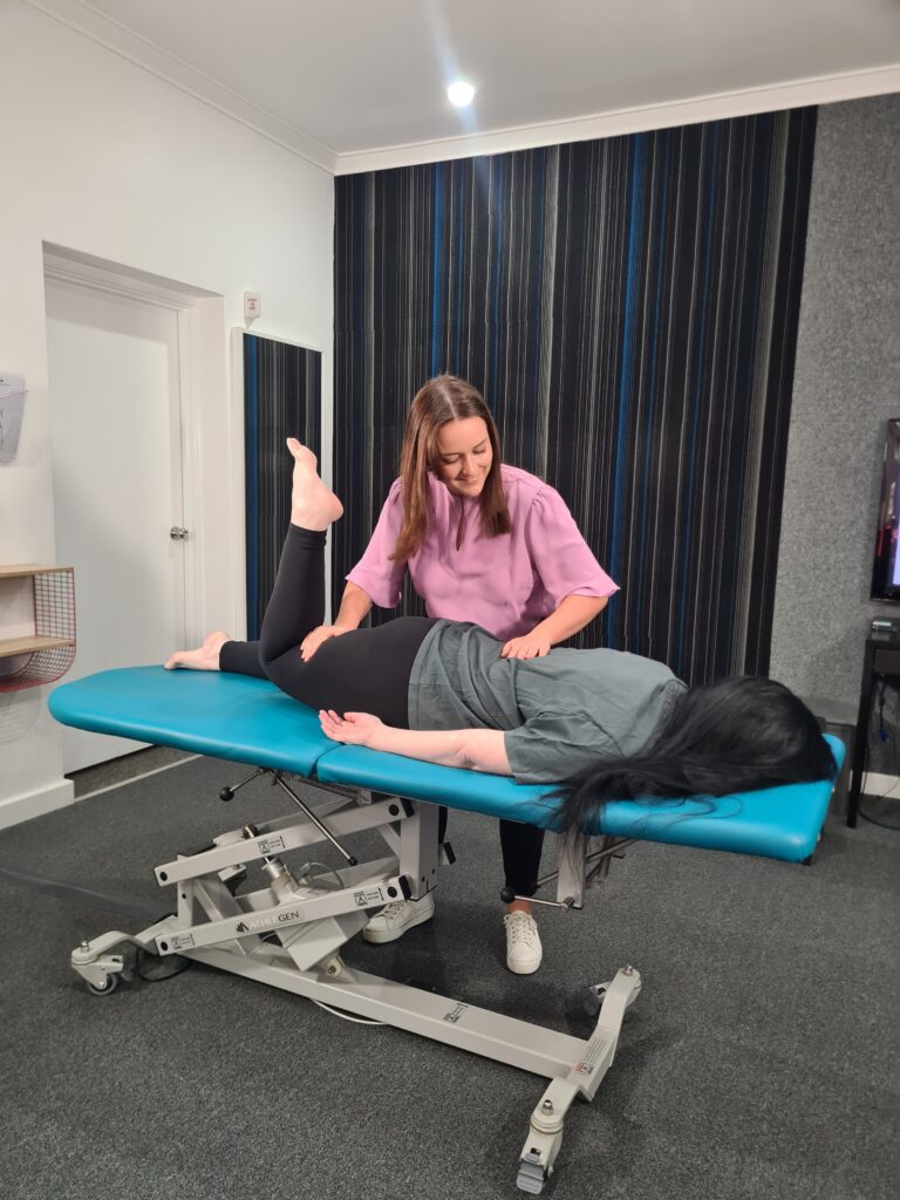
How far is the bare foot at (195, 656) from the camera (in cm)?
242.8
